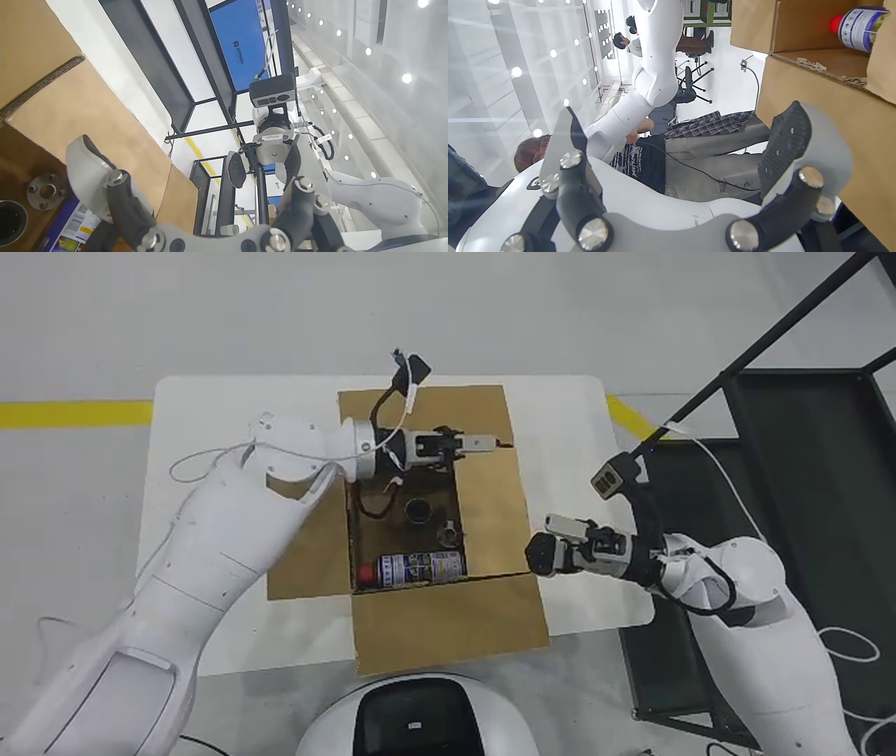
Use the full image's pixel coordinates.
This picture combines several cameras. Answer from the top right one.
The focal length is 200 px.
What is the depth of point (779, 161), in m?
0.083
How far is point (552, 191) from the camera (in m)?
0.078
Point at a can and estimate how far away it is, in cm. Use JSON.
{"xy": [861, 27], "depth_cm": 26.1}
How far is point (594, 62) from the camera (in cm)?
654.5
